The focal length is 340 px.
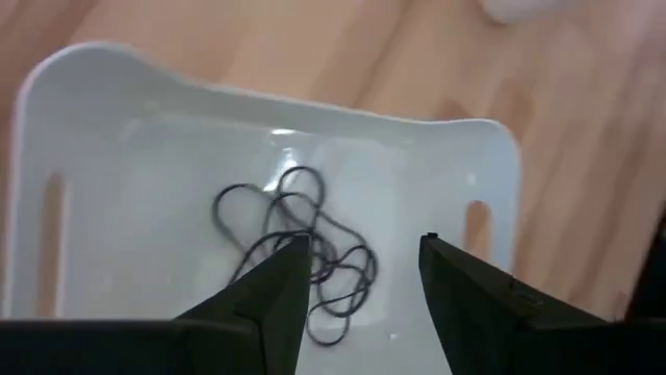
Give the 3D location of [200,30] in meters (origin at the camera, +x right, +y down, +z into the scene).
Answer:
(-0.074, -0.087, 0.182)

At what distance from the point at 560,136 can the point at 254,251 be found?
28.4cm

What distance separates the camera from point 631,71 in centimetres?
33.7

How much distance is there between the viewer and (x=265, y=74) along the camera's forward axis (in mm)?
197

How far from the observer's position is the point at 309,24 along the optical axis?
0.674ft

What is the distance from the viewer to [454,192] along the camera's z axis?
0.20m

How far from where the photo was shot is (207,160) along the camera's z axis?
183 mm

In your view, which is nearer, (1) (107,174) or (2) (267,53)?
(1) (107,174)

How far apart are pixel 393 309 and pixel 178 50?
0.687ft

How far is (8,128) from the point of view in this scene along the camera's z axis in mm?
153

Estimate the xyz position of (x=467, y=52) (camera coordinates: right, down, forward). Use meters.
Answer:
(0.100, -0.105, 0.254)

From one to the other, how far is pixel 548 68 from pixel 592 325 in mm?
316

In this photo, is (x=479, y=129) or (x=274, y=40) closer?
(x=479, y=129)

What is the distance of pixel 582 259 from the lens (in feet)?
1.06

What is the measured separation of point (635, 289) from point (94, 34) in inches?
20.45

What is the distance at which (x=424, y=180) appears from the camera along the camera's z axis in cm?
23.1

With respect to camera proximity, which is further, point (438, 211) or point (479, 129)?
point (438, 211)
